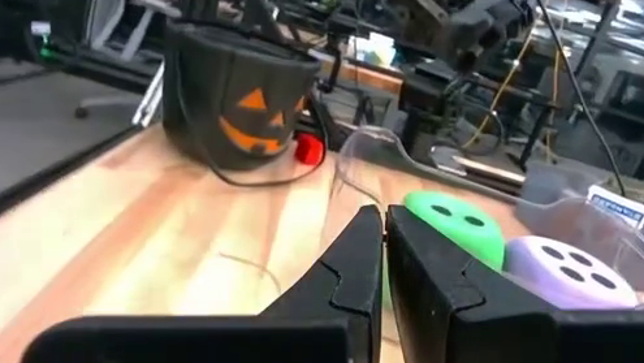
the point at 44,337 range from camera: 3.8 centimeters
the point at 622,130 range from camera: 448.6 centimeters
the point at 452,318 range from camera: 6.0 centimeters
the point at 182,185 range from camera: 42.4 centimeters
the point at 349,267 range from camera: 7.2 centimeters
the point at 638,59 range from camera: 418.8 centimeters
